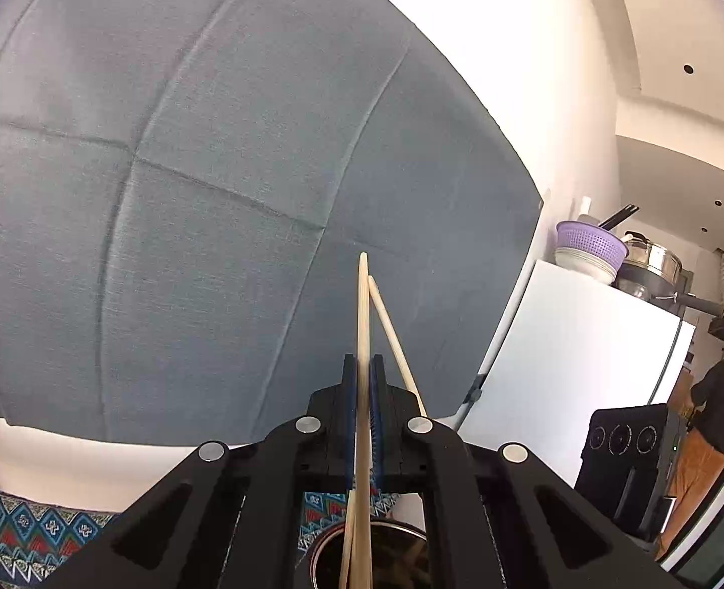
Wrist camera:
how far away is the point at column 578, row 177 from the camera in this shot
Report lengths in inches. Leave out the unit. 33.8
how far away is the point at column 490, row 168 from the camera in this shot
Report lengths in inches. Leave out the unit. 19.0
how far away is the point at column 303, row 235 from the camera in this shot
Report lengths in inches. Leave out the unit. 12.3
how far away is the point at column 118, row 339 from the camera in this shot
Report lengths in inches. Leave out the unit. 8.7
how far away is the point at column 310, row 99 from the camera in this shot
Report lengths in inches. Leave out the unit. 10.2
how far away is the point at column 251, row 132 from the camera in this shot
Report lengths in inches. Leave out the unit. 9.4
